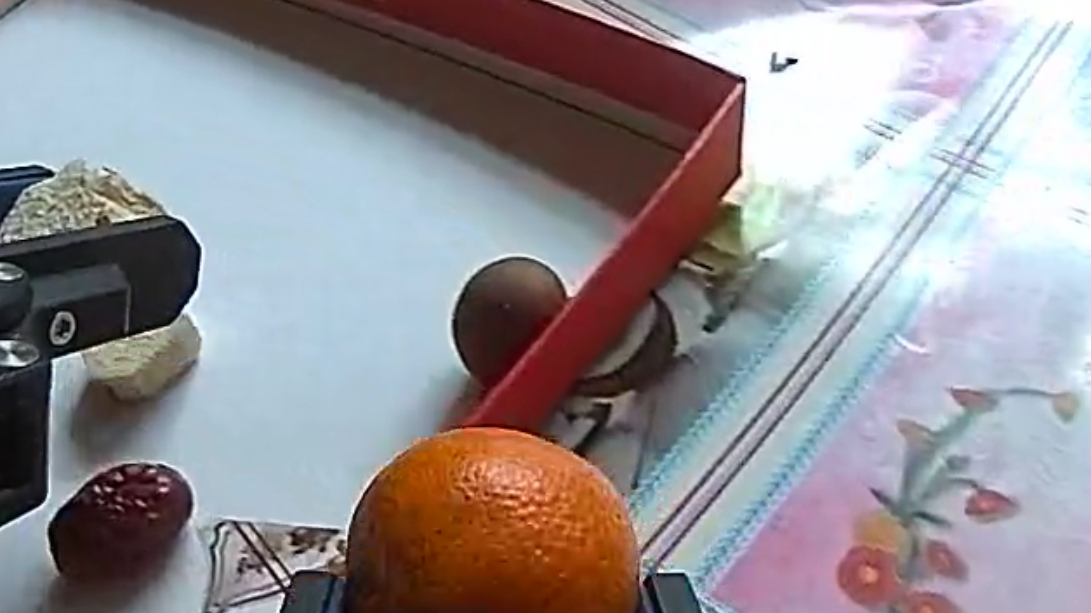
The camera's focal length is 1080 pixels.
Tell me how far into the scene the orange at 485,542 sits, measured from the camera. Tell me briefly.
About 10.6 cm from the camera.
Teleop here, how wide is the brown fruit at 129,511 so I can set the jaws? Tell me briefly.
Around 2.0 cm, I'd say.
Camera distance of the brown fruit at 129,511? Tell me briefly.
Roughly 19.4 cm from the viewpoint.
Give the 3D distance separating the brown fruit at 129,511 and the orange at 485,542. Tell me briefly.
About 11.1 cm.
